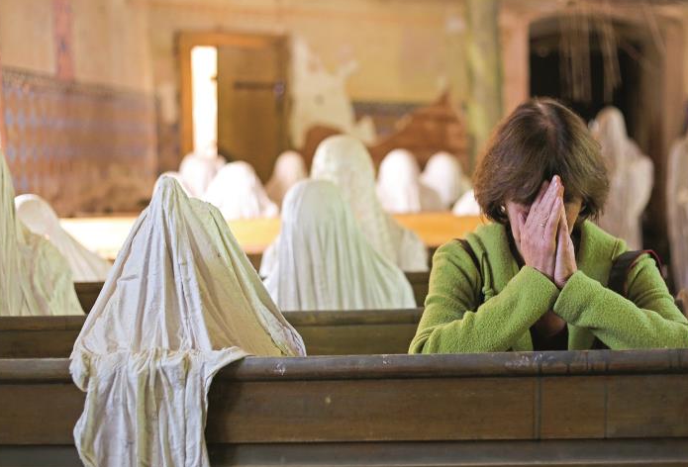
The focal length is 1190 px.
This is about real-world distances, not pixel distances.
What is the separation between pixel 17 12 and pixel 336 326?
535 cm

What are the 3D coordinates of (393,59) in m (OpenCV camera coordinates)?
(0.61, -2.14, 14.63)

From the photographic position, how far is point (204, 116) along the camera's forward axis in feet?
46.2

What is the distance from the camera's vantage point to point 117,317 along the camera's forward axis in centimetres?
315

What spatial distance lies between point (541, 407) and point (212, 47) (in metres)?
11.5

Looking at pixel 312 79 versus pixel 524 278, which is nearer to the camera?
pixel 524 278

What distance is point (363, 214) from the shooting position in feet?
23.5

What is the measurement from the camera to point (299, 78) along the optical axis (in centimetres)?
1375

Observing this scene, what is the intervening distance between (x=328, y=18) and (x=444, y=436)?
457 inches

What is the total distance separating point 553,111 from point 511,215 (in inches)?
10.5

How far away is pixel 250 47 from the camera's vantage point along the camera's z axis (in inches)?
532

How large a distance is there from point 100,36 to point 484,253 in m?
8.68

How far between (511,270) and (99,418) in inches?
41.7

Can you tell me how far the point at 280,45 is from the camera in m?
13.8

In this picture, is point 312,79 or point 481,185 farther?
point 312,79

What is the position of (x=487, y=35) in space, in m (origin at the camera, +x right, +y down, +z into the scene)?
(1.38, -1.91, 11.40)

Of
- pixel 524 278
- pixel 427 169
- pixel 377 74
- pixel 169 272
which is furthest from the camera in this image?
pixel 377 74

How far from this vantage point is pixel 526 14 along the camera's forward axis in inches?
590

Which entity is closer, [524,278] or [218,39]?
[524,278]

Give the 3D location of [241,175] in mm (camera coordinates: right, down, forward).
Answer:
(-851, -479, 9830)

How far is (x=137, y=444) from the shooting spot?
285cm

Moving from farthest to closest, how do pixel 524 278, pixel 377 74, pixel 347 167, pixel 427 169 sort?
pixel 377 74
pixel 427 169
pixel 347 167
pixel 524 278

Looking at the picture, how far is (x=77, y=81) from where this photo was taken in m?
10.2
